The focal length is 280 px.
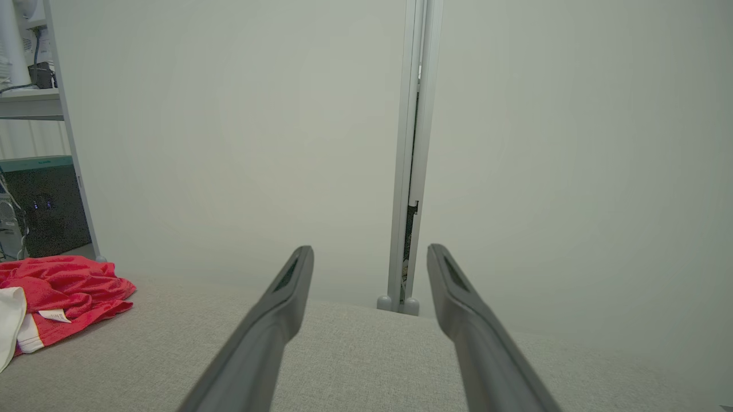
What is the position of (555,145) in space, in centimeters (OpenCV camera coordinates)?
(39.0, -17.3, 58.0)

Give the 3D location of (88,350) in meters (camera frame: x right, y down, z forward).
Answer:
(-0.335, 0.146, 0.324)

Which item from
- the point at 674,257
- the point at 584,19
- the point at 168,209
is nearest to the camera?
the point at 584,19

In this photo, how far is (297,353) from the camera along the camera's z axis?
0.341m

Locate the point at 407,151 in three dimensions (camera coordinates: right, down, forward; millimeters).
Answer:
(91, -176, 645)

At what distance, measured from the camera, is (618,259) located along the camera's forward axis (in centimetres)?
60.8

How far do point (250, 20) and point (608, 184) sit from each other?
0.856m

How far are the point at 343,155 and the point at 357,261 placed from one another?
266 millimetres

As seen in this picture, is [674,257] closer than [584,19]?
No

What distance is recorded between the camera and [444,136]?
2.041 feet

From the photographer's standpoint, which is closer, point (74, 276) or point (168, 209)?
point (74, 276)

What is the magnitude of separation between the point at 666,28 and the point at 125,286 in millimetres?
1057

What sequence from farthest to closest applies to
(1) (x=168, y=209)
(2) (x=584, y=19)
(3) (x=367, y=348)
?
(1) (x=168, y=209), (2) (x=584, y=19), (3) (x=367, y=348)

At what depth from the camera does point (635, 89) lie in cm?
52.5

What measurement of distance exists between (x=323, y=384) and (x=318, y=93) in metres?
0.591

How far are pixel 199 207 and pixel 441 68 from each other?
705 millimetres

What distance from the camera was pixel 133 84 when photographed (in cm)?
71.8

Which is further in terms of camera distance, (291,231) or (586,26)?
(291,231)

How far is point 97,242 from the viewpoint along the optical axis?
88.3 centimetres

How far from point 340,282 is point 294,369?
44.2 centimetres

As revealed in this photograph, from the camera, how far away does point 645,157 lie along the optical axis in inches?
21.65

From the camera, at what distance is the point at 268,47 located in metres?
0.635

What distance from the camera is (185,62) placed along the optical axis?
67.8 centimetres
